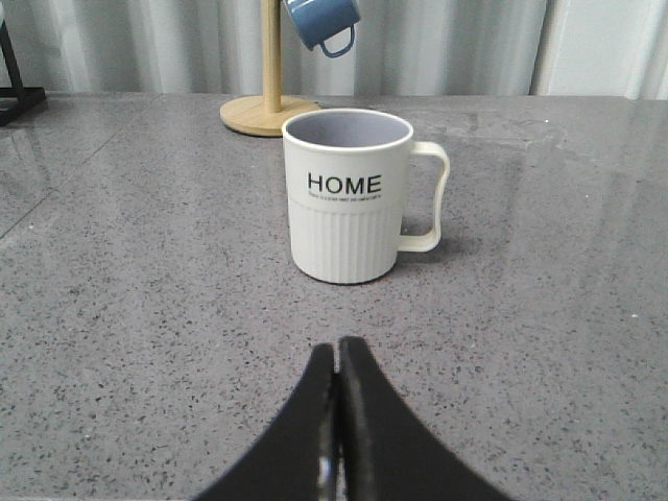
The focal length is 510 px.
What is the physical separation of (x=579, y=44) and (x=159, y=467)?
76.8 cm

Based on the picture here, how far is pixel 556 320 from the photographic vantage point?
12.56 inches

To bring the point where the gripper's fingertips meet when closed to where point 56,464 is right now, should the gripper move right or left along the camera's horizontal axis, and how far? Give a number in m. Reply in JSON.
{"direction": "left", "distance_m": 0.122}

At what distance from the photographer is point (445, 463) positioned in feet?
0.224

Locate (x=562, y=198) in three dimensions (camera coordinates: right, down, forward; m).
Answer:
(0.211, -0.036, 0.472)

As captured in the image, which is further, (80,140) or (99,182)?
(80,140)

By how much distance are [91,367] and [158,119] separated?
43.8cm

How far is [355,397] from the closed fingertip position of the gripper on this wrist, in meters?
0.029

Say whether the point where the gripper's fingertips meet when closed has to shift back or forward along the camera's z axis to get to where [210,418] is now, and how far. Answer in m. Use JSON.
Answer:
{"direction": "forward", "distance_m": 0.133}

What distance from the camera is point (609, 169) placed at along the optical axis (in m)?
0.535

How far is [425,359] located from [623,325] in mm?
131

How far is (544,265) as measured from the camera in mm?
373

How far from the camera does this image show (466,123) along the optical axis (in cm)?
65.6

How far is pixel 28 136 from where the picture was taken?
58.3 centimetres

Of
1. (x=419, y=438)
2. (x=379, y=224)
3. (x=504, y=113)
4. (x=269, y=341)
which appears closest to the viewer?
(x=419, y=438)

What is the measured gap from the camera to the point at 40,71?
75.5 cm

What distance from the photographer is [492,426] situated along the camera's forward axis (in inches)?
9.80

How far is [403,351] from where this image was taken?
0.292 meters

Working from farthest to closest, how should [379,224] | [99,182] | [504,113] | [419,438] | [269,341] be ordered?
[504,113]
[99,182]
[379,224]
[269,341]
[419,438]

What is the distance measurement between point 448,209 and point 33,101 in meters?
0.553

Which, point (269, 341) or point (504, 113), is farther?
point (504, 113)

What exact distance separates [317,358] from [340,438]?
0.016 m

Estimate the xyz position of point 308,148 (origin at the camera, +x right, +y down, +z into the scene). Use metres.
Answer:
(-0.013, -0.052, 0.299)

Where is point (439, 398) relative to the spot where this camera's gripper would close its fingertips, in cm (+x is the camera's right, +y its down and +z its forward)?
(5.3, 4.9, 14.7)

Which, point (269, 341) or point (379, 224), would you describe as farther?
point (379, 224)

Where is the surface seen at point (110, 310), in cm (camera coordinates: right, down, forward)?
(-13.6, 4.4, 31.8)

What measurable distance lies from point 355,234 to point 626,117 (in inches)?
21.59
